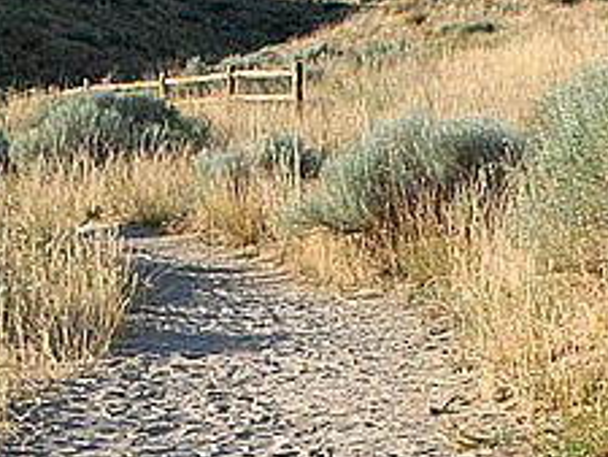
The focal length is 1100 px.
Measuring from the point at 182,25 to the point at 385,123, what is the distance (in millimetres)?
41804

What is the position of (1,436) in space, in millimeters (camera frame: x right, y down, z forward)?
(-1154, 791, 4225)

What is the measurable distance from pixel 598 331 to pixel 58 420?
2.21 m

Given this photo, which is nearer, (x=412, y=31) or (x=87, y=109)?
(x=87, y=109)

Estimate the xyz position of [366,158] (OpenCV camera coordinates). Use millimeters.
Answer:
(440, -499, 7737)

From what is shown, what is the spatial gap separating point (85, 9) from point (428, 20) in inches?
854

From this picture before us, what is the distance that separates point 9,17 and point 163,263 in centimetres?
3834

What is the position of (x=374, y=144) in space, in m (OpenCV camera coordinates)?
(0.50, -0.60, 7.84)

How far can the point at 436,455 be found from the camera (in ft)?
13.3

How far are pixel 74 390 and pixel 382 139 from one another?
11.8ft

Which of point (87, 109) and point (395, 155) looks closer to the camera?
point (395, 155)

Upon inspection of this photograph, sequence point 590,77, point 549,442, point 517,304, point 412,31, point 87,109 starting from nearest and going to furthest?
point 549,442, point 517,304, point 590,77, point 87,109, point 412,31

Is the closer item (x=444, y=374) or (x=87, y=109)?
(x=444, y=374)

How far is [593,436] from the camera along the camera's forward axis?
372cm

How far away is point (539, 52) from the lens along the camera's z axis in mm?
17020

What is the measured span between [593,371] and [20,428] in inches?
87.4

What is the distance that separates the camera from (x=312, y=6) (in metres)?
49.9

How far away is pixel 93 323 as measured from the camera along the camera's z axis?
5925 mm

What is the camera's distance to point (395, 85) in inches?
669

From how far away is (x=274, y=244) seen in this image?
8.61 meters

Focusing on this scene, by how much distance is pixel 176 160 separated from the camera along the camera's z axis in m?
11.8

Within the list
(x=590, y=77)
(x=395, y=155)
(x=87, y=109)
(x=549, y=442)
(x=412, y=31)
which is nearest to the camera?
(x=549, y=442)

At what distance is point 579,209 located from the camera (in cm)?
540
